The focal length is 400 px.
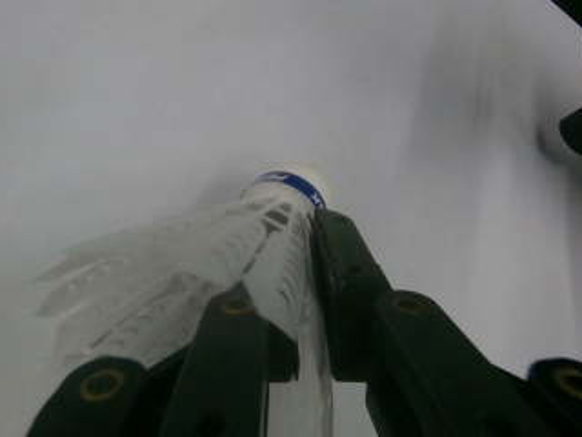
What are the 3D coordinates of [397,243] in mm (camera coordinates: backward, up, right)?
(-159, -10, 41)

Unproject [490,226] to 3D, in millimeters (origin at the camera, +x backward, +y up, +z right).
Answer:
(-189, -4, 91)

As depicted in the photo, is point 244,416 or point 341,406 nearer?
point 244,416

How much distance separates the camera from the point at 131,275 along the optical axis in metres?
0.088

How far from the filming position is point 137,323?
85 mm

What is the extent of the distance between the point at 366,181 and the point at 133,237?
0.099 m

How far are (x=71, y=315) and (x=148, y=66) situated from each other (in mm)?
95

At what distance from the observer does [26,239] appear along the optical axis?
0.100 meters

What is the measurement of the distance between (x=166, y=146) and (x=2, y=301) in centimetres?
6.5

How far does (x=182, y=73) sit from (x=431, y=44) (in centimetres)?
15.4

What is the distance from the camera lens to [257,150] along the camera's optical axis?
0.478ft

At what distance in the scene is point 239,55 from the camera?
160mm

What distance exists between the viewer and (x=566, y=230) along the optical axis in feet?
0.706

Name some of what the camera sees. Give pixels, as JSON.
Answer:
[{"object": "shuttlecock", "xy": [259, 243]}]

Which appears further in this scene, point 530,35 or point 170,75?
point 530,35

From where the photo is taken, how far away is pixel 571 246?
211mm

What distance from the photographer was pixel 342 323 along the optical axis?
2.90 inches
